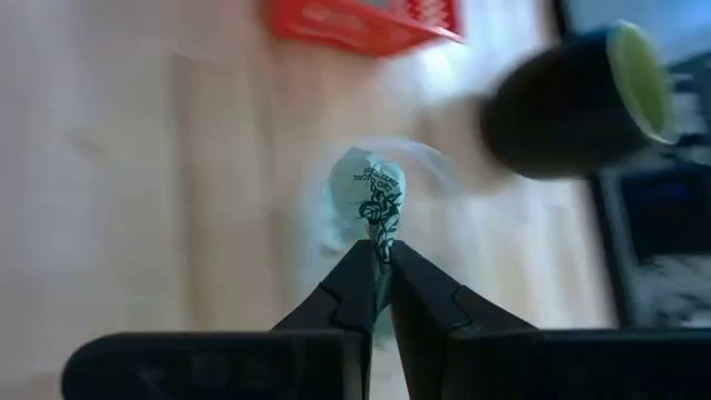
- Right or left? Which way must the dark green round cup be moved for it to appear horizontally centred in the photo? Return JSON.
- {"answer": "left"}
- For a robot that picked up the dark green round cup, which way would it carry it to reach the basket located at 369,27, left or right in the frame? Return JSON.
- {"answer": "left"}
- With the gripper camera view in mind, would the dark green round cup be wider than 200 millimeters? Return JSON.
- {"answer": false}
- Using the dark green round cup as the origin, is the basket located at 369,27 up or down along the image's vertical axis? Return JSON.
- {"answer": "up"}
